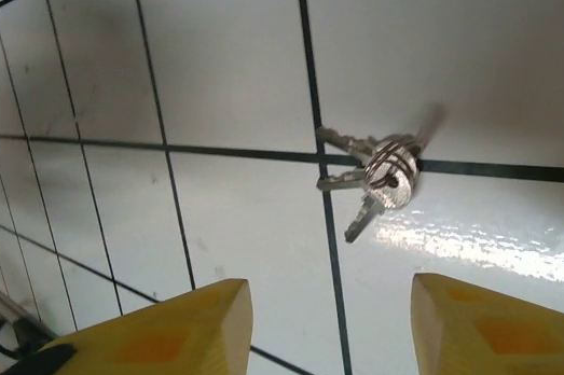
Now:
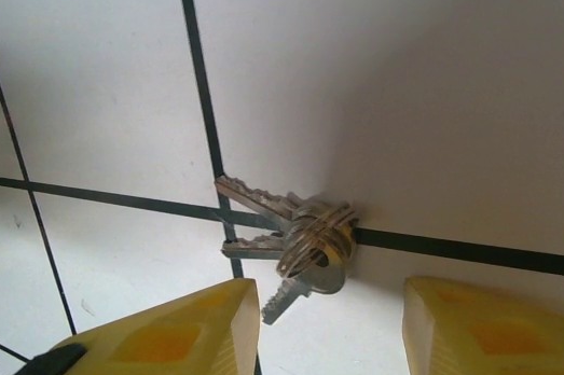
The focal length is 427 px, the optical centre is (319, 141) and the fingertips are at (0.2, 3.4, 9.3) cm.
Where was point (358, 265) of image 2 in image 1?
[421, 188]
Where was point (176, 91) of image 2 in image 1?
[289, 64]
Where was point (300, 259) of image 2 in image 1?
[377, 180]
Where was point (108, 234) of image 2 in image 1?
[226, 182]
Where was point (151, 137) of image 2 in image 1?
[267, 101]
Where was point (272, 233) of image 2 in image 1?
[355, 167]
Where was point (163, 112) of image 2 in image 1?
[278, 81]
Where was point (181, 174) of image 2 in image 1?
[288, 128]
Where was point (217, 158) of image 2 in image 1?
[317, 114]
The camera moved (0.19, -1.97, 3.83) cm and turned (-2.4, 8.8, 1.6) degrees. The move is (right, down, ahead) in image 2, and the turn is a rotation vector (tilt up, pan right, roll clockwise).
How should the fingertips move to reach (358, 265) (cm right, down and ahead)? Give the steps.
In image 1: (421, 188)
Lens distortion: small
Corrected for the turn = (421, 188) rotated by (2.4, -8.8, -1.6) degrees = (354, 167)
Disparity in y = 167 - 265 = -98 px
Pixels from centre = 167 - 141 = 26 px
Depth = (focal length * move down - pixels from centre * move ahead) / disparity = (427 * (-1.97) - 26 * 3.83) / (-98) = (-841.19 - 99.58) / (-98) = -940.77 / (-98) = 9.6 cm
Right of the camera = (x - centre x) * depth / focal length = (358 - 319) * 9.6 / 427 = 0.9 cm
Down from the camera = (y - centre y) * depth / focal length = (265 - 141) * 9.6 / 427 = 2.8 cm
From the fingertips = (right, down, depth) - fingertips = (0.9, 2.8, 9.6) - (0.2, 3.4, 9.3) = (0.7, -0.6, 0.3) cm
Between the fingers? maybe
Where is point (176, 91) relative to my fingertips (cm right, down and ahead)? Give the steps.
In image 1: (289, 64)
Lens distortion: small
Corrected for the turn = (289, 64) rotated by (2.4, -8.8, -1.6) degrees = (219, 45)
Disparity in y = 45 - 91 = -46 px
Pixels from centre = 45 - 141 = -96 px
Depth = (focal length * move down - pixels from centre * move ahead) / disparity = (427 * (-1.97) - (-96) * 3.83) / (-46) = (-841.19 - (-367.68)) / (-46) = -473.51 / (-46) = 10.3 cm
Right of the camera = (x - centre x) * depth / focal length = (176 - 319) * 10.3 / 427 = -3.4 cm
Down from the camera = (y - centre y) * depth / focal length = (91 - 141) * 10.3 / 427 = -1.2 cm
From the fingertips = (right, down, depth) - fingertips = (-3.4, -1.2, 10.3) - (0.2, 3.4, 9.3) = (-3.6, -4.6, 1.0) cm
Between the fingers? no
